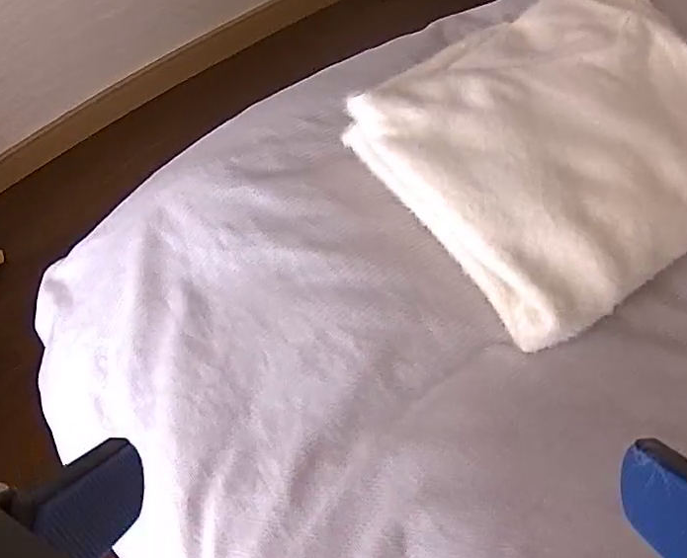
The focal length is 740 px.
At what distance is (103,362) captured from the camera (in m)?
0.523

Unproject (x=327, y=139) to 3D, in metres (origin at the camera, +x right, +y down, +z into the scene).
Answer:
(-0.012, -0.105, 0.546)

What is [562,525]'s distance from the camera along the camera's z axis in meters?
0.419

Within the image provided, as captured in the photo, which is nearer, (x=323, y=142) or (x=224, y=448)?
(x=224, y=448)

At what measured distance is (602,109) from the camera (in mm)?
497

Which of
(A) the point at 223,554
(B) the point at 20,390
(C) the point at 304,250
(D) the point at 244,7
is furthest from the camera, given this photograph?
(D) the point at 244,7

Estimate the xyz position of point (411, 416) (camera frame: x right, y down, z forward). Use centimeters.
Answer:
(4.2, 8.6, 45.2)

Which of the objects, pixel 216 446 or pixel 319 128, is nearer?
pixel 216 446

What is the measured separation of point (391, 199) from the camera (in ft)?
1.694

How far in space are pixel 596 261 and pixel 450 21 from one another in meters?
0.301

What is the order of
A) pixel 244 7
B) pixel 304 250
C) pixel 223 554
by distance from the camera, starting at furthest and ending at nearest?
pixel 244 7 → pixel 304 250 → pixel 223 554

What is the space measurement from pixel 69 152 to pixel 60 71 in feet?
0.610

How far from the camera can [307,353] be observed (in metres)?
0.471

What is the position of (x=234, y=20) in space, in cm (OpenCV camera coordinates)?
(-23.5, -54.5, 147.9)

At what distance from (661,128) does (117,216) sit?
420 mm

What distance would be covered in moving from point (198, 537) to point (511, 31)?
17.37 inches

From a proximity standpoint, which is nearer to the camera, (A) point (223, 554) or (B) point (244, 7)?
(A) point (223, 554)

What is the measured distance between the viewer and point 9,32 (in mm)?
1216

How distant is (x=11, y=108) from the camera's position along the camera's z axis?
132.4 centimetres

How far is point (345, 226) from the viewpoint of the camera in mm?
508

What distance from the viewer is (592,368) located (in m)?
0.464

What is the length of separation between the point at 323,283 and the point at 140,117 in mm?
1123

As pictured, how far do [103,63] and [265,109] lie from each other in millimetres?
965
